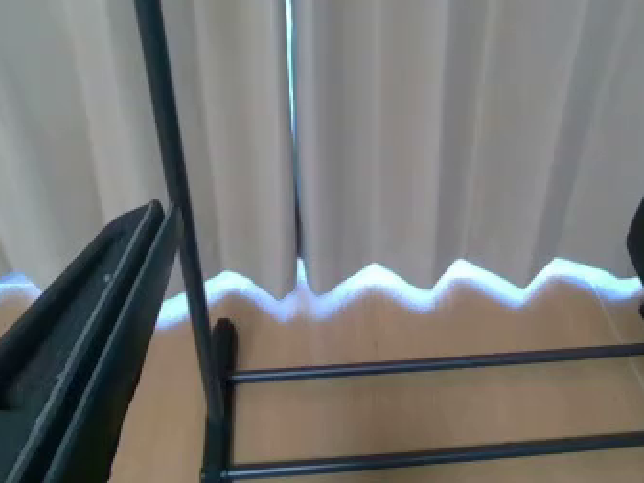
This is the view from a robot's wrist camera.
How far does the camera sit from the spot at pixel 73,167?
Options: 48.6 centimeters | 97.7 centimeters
97.7 centimeters

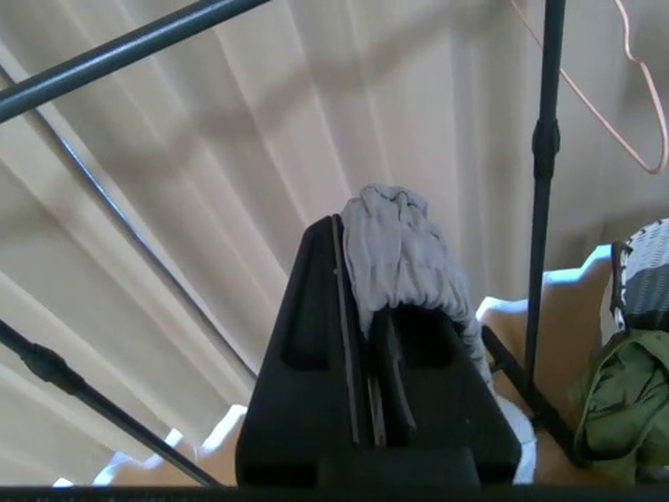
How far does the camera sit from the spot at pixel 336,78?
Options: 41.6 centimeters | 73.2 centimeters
73.2 centimeters

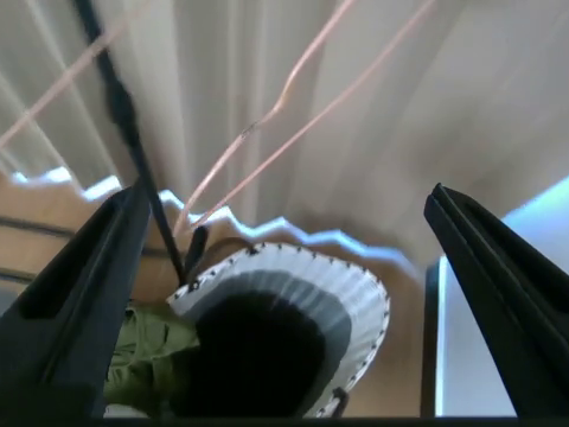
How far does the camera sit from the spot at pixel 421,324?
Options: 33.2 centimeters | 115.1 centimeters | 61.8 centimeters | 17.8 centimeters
115.1 centimeters

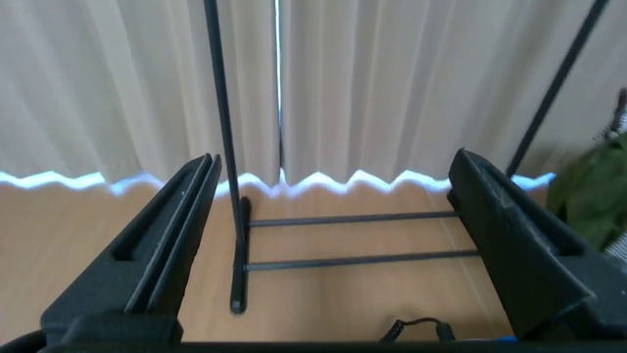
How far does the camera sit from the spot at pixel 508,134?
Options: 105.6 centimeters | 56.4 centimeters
105.6 centimeters

